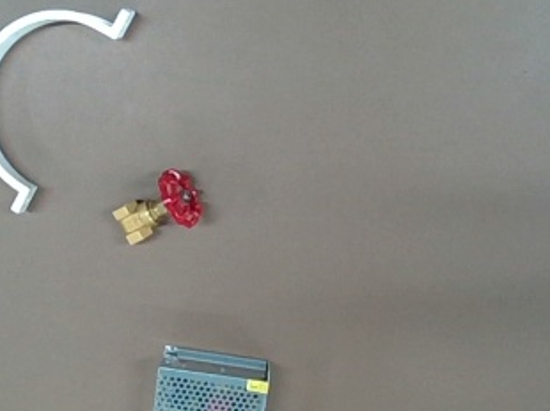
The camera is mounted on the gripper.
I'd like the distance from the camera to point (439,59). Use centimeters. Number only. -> 59.6
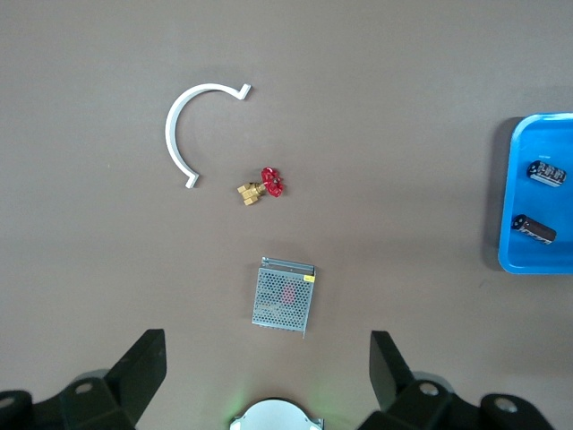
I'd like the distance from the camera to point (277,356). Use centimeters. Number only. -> 68.5
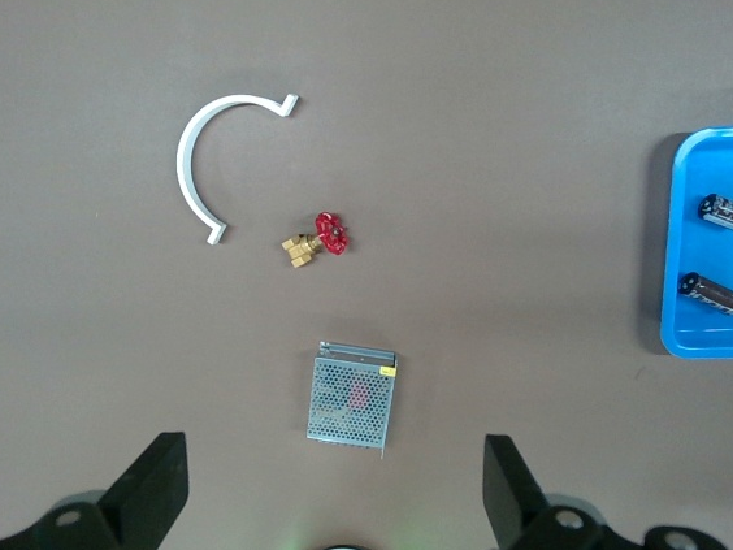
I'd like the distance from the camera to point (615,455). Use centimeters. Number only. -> 65.5
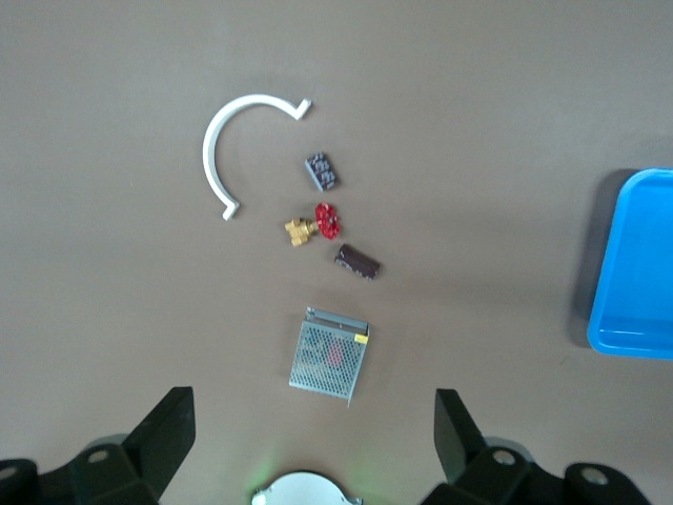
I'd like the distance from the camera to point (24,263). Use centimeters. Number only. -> 64.4
